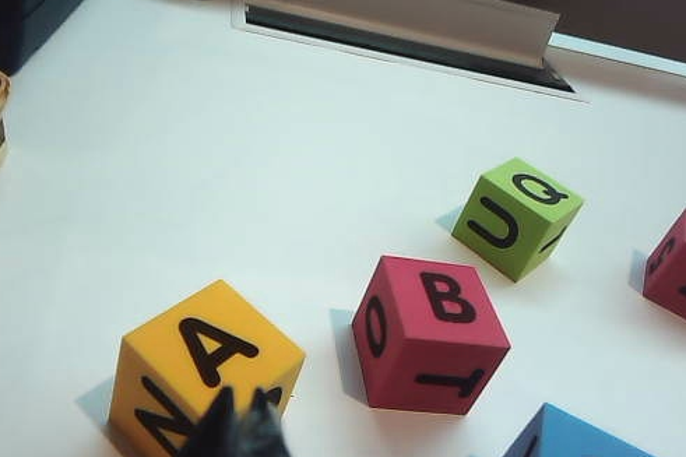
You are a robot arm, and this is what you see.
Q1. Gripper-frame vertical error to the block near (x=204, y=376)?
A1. down by 4 in

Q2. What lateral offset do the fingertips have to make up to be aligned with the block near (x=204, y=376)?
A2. left by 1 in

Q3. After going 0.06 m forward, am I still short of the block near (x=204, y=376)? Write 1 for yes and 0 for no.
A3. 1

